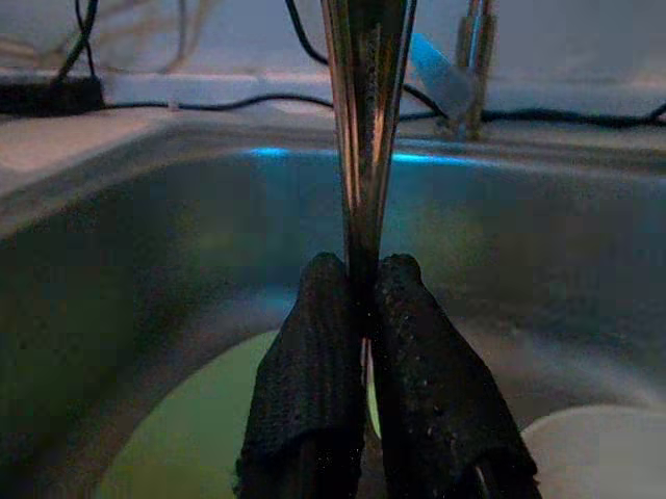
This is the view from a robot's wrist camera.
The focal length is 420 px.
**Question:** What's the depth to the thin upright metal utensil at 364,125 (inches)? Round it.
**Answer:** About 3 inches

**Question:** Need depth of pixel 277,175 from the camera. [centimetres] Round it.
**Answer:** About 35 centimetres

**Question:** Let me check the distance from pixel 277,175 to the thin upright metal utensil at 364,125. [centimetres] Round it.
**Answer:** About 28 centimetres

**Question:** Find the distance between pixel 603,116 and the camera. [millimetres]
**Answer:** About 347 millimetres

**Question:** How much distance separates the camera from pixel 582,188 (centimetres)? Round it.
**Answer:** About 29 centimetres

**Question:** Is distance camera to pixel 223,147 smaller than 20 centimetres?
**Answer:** No

